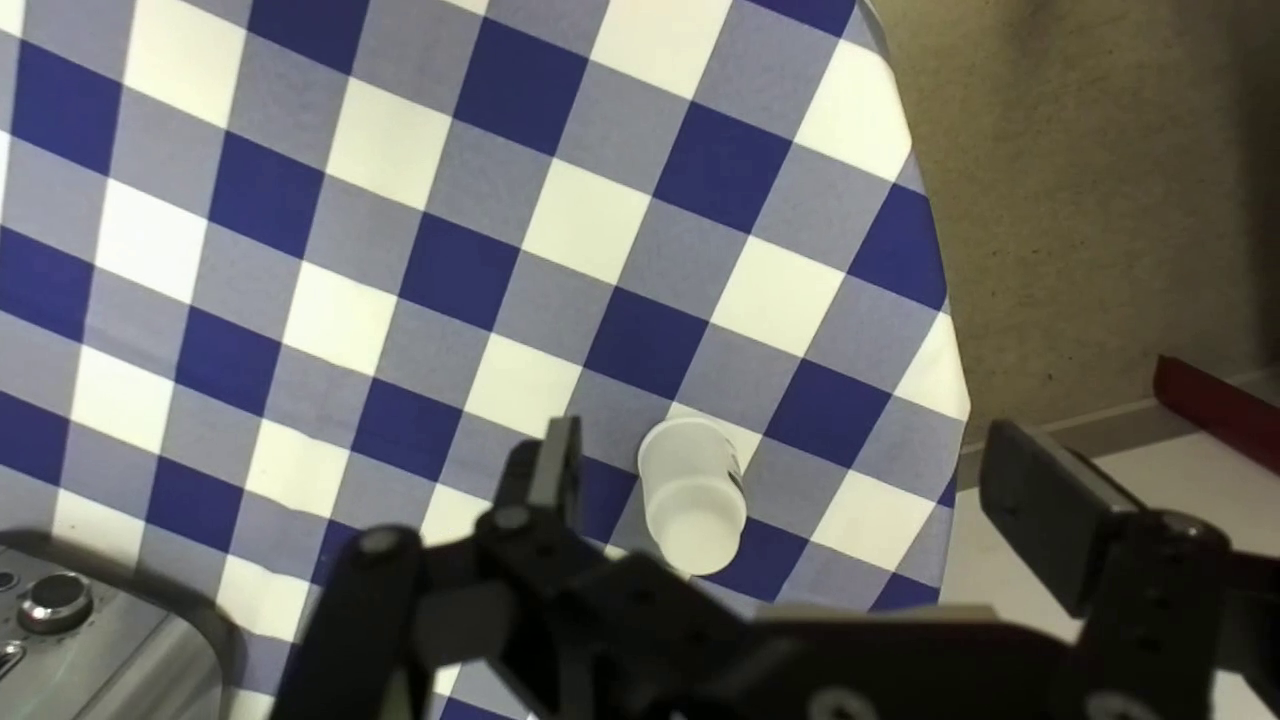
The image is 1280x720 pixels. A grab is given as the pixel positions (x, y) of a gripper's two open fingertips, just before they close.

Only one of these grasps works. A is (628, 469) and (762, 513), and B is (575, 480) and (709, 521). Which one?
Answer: A

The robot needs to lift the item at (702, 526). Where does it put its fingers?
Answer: [[613, 463], [773, 526]]

